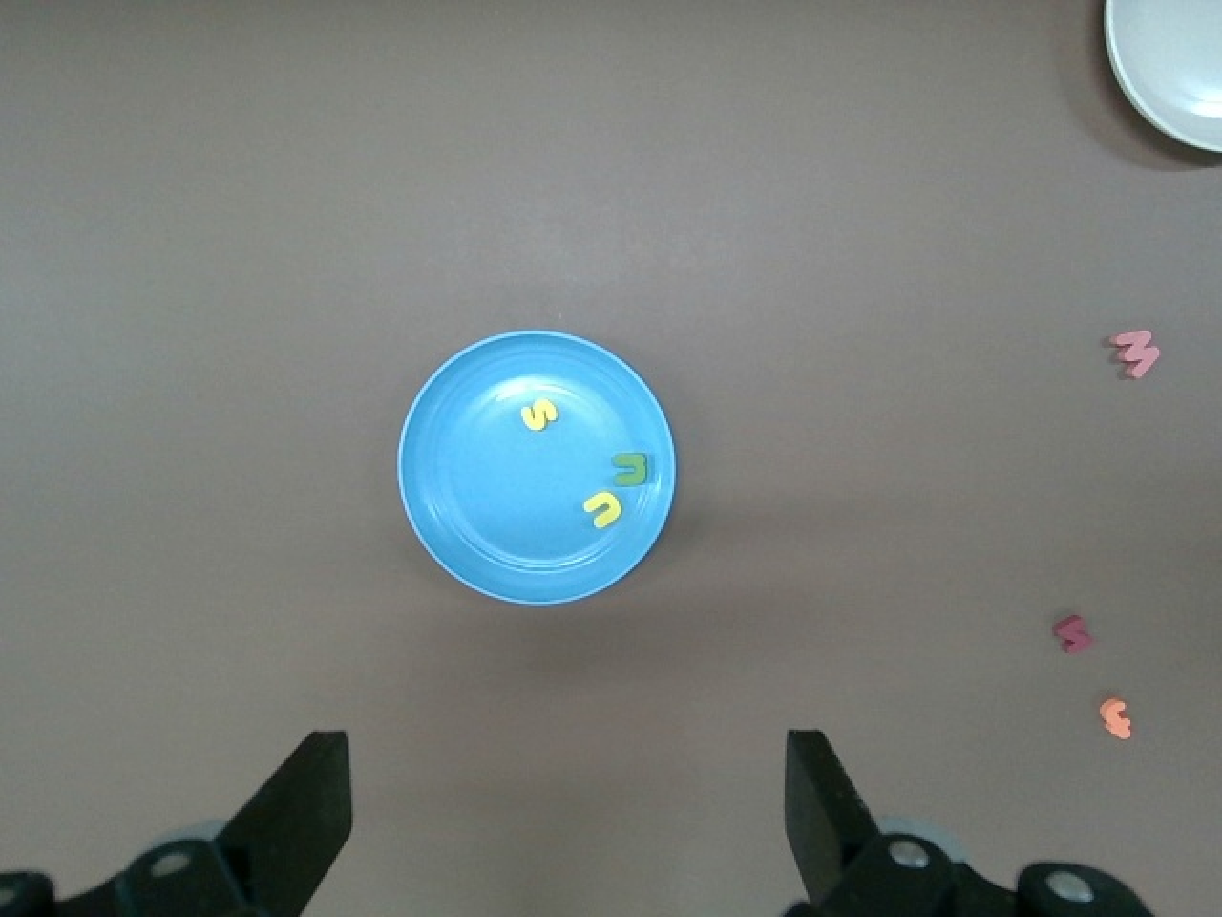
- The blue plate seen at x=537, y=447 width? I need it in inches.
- about 7.7 inches
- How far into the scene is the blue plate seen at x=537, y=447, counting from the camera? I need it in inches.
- about 21.4 inches
